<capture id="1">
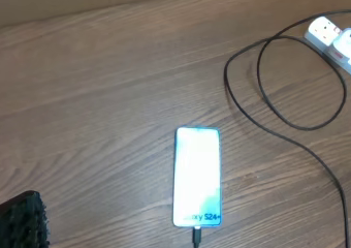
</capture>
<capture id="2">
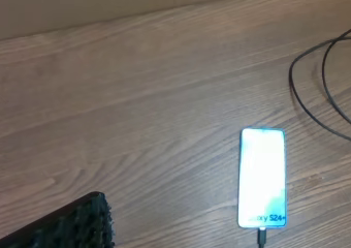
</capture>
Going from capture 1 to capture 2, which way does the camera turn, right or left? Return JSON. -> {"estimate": "left"}
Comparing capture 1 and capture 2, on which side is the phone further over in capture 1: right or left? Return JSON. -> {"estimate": "left"}
